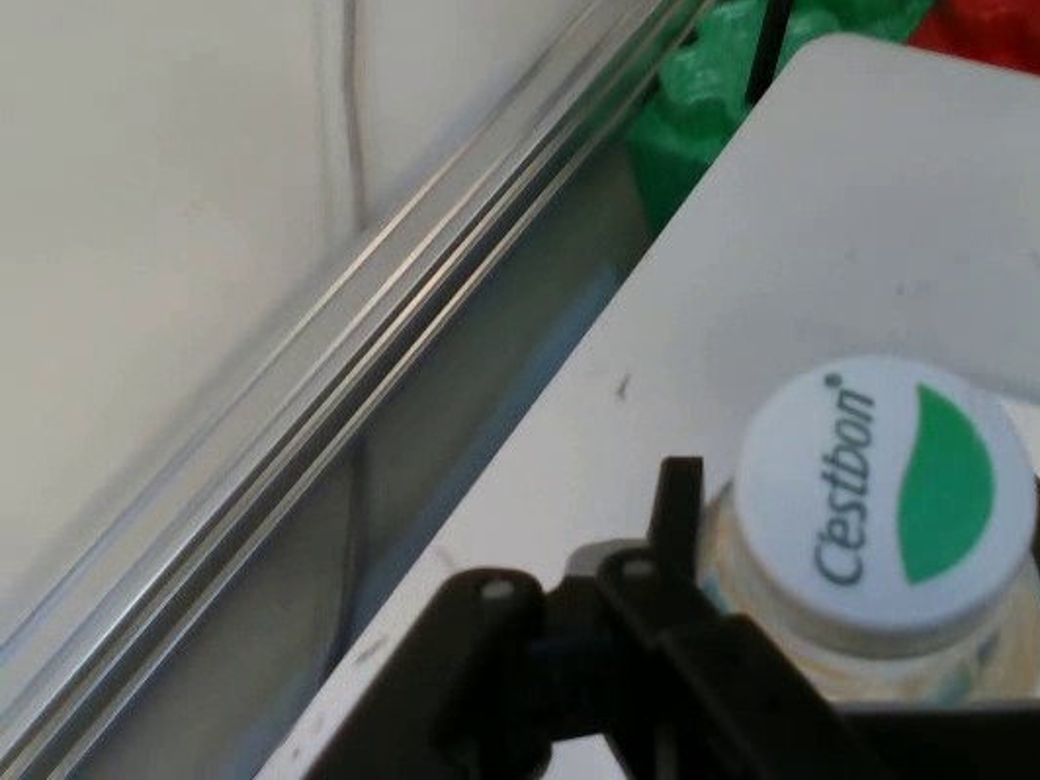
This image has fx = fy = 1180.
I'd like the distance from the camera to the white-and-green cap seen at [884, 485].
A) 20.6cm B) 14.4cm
B
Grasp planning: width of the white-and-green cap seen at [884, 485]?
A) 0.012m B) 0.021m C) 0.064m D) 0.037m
D
